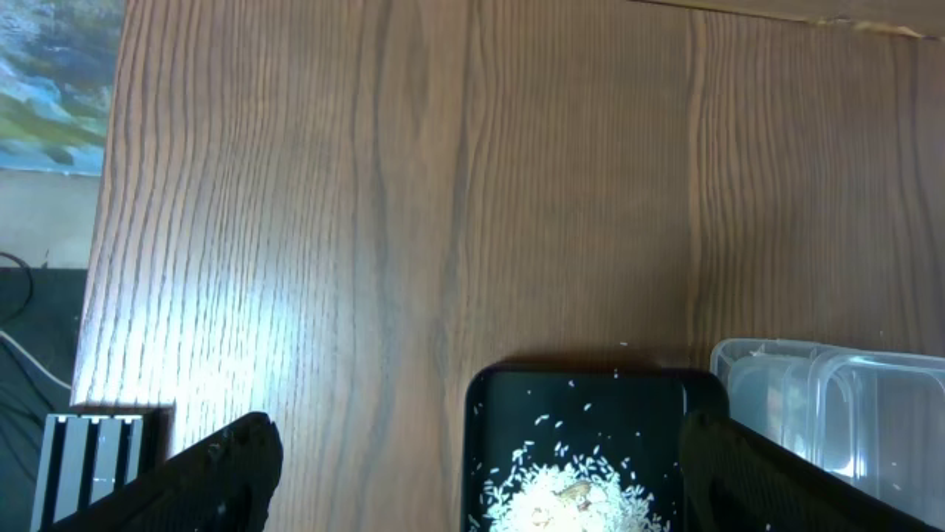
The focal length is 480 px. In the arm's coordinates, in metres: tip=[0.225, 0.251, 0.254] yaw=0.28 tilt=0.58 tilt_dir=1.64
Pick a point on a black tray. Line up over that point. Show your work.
Black tray: pixel (641, 401)
Going straight down, the gripper lands at: (424, 351)
Error right in the image ≈ 0.168 m
Error up in the image ≈ -0.038 m
Image right, in the arm's axes = (cos(yaw), sin(yaw)) = (cos(0.28), sin(0.28)) = (0.961, 0.276)
Image up, in the arm's axes = (-sin(yaw), cos(yaw)) = (-0.276, 0.961)
Move = error right × image right + error up × image up = 0.168 × (0.961, 0.276) + (-0.038) × (-0.276, 0.961) = (0.172, 0.010) m
New position = tip + move = (0.225, 0.251) + (0.172, 0.010) = (0.397, 0.261) m
Distance to move = √(0.172² + 0.010²) = 0.172 m
Lined up before the move (within 0.02 m)? 0.172 ≥ 0.02, so no
